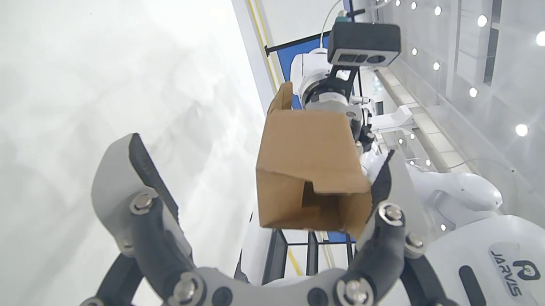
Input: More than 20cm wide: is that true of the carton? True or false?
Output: False.
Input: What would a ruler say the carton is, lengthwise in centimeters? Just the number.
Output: 11.3
